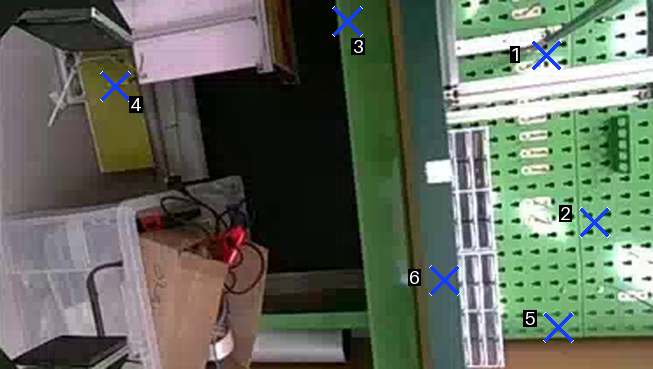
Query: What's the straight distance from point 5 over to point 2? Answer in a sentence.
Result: My estimate is 341 millimeters.
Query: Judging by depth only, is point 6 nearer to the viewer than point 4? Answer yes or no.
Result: Yes.
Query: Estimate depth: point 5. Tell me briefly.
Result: Approximately 1168 millimeters.
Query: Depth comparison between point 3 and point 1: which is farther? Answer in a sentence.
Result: Point 1 is further away.
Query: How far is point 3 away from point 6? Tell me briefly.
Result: Straight line: 314 millimeters.
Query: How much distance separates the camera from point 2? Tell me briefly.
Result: 1127 millimeters.
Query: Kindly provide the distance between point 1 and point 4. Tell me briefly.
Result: Approximately 1226 millimeters.
